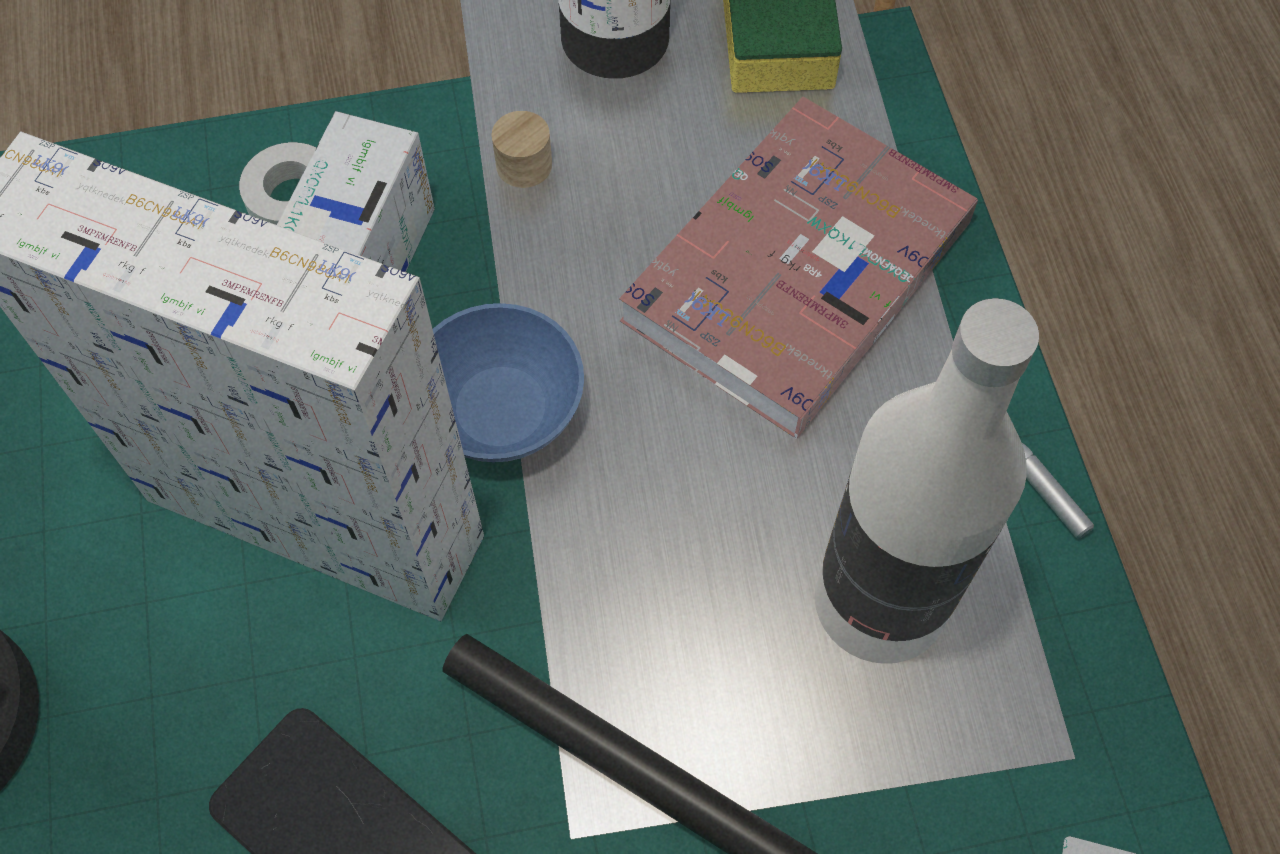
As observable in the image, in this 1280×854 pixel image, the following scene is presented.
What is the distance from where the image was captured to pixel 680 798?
0.747 m

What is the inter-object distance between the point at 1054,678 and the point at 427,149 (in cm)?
52.2

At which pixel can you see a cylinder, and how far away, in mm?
[522,149], 923 mm

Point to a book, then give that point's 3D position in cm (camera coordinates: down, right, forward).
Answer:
[797,264], at (-10.1, 9.7, 89.1)

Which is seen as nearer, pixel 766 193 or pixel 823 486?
pixel 823 486

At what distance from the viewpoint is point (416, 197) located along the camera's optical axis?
2.954 feet

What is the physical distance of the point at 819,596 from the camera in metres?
0.802

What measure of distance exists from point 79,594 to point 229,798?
156 millimetres

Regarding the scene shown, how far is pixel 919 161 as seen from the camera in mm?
960

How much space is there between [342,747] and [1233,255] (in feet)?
5.420

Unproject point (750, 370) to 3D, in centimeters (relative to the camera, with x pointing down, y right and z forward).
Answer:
(-3.4, 6.6, 85.7)

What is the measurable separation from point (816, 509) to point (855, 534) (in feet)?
0.508

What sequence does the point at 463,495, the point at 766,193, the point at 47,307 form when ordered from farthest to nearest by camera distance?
the point at 766,193
the point at 463,495
the point at 47,307

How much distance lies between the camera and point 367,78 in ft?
7.108

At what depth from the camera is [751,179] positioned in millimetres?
920

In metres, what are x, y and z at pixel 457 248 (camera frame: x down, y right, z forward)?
(-0.115, -0.118, 0.929)

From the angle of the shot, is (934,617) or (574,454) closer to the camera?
(934,617)

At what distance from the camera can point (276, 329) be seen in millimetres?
577

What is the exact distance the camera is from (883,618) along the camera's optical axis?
74.2 cm
